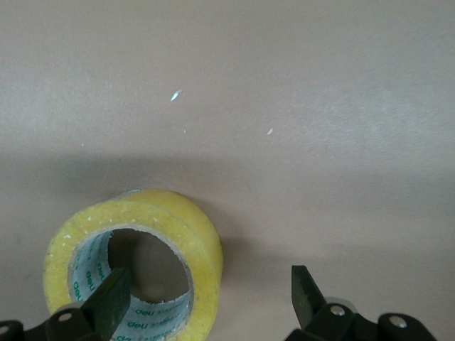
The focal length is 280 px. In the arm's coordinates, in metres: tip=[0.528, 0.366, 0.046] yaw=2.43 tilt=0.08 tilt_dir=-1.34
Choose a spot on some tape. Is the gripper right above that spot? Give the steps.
Tape: at (76, 263)
Spot straight below the gripper: (211, 271)
Gap right in the image ~ -0.078 m
Gap up in the image ~ 0.008 m
Image right, in the arm's axes = (cos(yaw), sin(yaw)) = (cos(2.43), sin(2.43)) = (-0.757, 0.653)
Image up, in the arm's axes = (-sin(yaw), cos(yaw)) = (-0.653, -0.757)
Move = gap right * image right + gap up * image up = -0.078 * (-0.757, 0.653) + 0.008 * (-0.653, -0.757) = (0.054, -0.057) m
New position = tip + move = (0.528, 0.366) + (0.054, -0.057) = (0.582, 0.309) m
Length of the move = sqrt(0.054**2 + (-0.057)**2) = 0.079 m
Lined up (within 0.02 m)? 0.079 >= 0.02, so no
